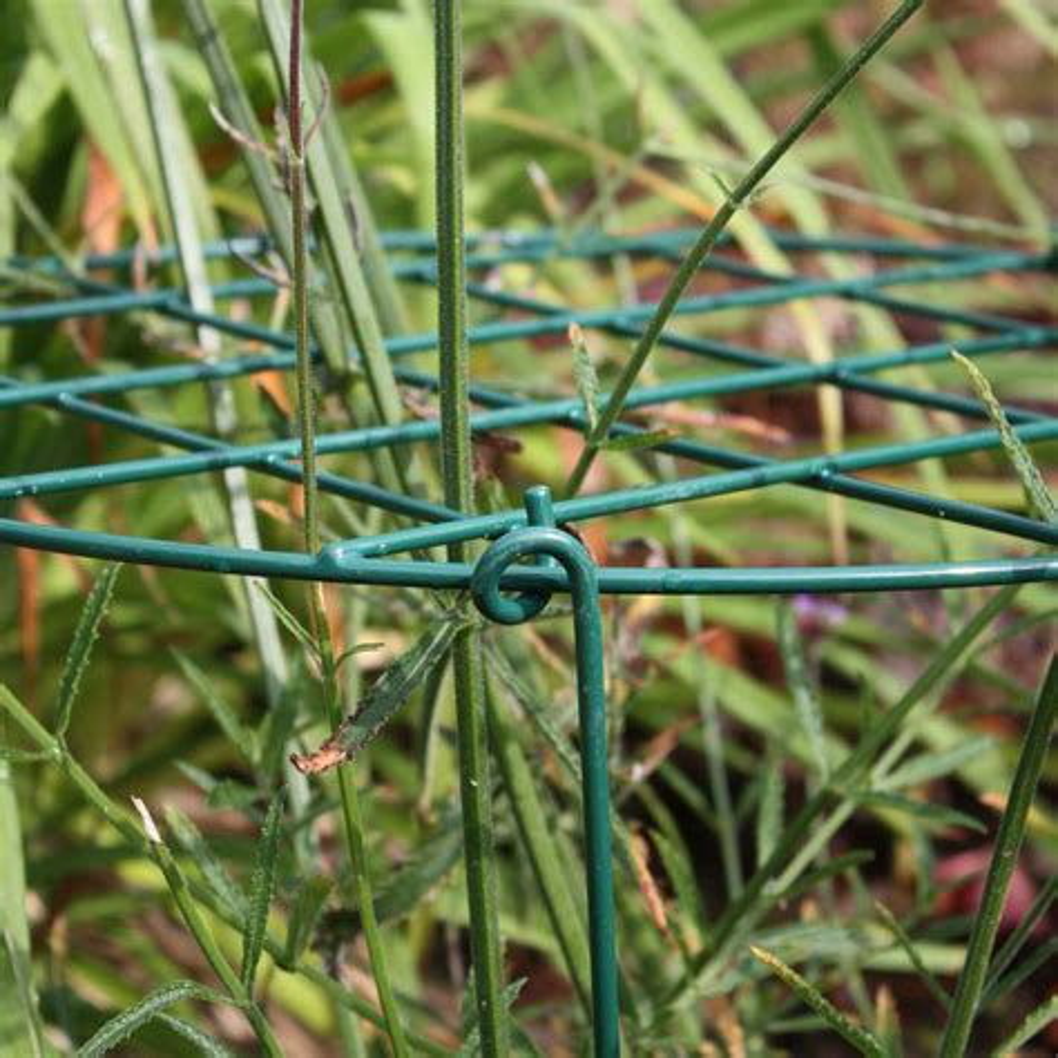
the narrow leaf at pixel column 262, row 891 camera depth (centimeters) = 54.8
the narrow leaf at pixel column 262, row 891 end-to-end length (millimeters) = 39
